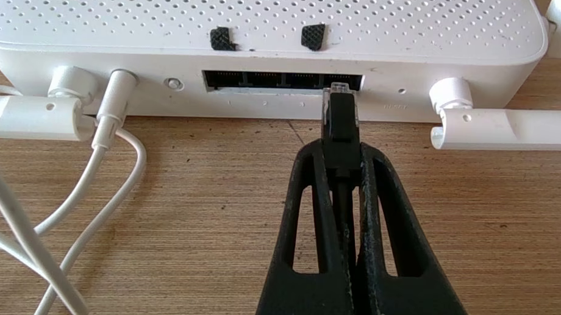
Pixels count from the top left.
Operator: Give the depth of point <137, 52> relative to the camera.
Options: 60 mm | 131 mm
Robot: 131 mm
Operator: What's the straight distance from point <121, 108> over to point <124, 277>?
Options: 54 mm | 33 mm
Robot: 54 mm
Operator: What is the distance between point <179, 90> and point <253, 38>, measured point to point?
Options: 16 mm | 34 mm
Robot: 34 mm
